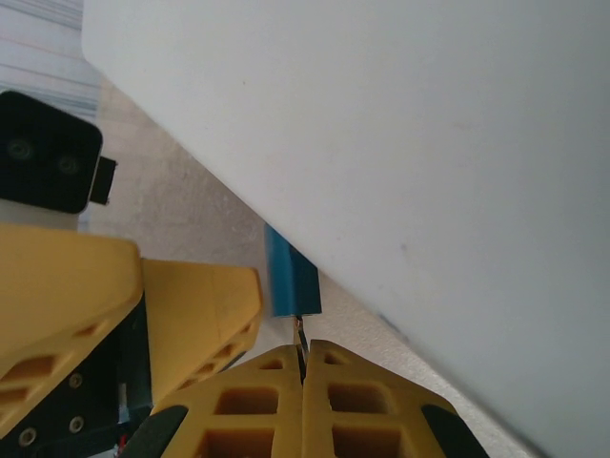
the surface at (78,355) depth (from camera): 83 mm.
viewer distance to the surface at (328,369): 77 mm.
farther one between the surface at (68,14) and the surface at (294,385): The surface at (68,14).
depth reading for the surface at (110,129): 456 mm.
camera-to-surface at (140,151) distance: 359 mm.
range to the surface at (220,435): 60 mm.
